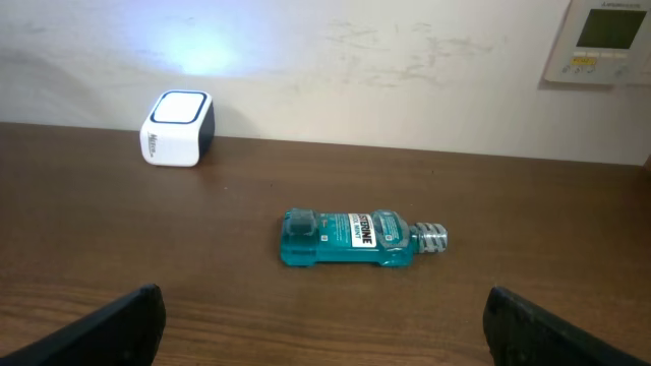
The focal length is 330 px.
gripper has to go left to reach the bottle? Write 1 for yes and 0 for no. 0
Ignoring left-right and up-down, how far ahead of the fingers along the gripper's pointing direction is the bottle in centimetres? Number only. 20.8
